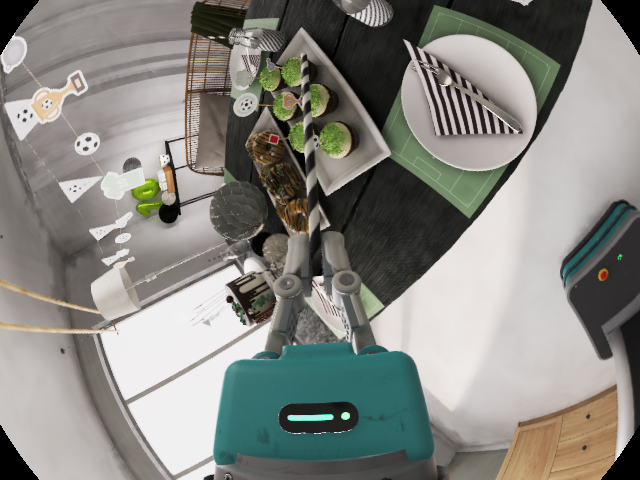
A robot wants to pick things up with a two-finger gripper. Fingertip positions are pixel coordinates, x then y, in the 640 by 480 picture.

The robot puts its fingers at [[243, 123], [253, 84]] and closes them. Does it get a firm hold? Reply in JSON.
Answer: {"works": true}

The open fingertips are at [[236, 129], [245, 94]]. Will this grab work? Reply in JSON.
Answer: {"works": false, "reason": "misses"}

